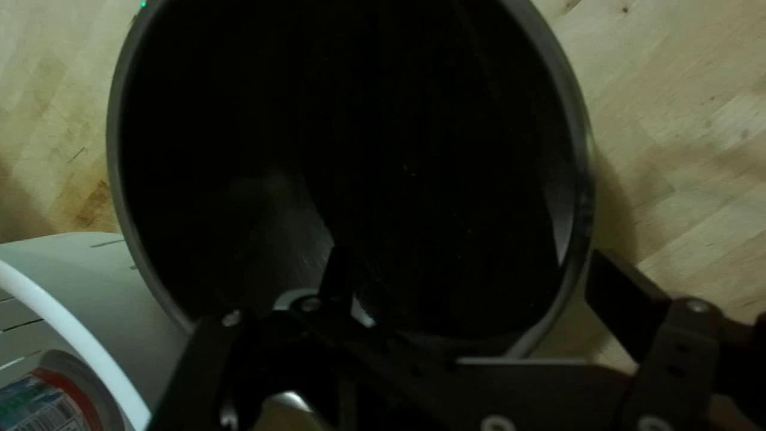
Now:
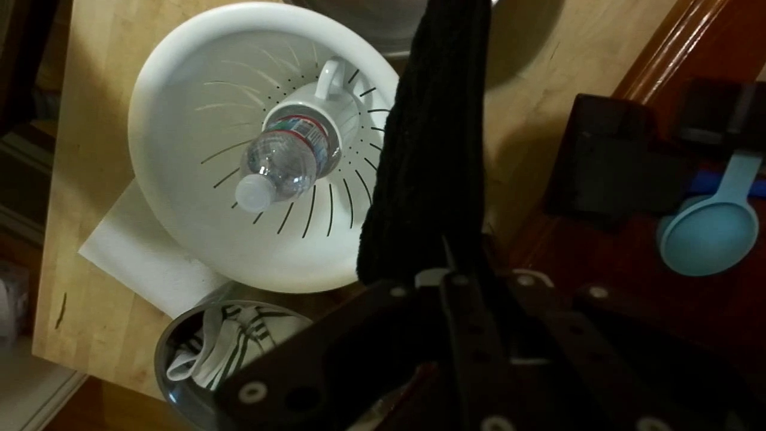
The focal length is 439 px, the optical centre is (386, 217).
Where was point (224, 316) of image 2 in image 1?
out of view
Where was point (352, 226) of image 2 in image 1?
out of view
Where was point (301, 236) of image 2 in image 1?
out of view
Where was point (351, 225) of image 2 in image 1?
out of view
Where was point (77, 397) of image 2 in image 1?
out of view
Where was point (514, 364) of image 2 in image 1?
on the gripper
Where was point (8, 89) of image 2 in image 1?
out of view
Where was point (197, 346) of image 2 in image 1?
out of view
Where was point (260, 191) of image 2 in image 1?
out of view
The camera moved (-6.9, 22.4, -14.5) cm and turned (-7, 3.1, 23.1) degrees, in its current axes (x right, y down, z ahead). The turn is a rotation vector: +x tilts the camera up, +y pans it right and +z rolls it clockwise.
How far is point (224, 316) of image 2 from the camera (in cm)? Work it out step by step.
Same point in image 1: out of view, so can't triangulate
Estimated depth ≈ 57.1 cm
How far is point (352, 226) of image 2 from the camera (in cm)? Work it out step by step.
Same point in image 1: out of view, so can't triangulate
Estimated depth ≈ 49.1 cm
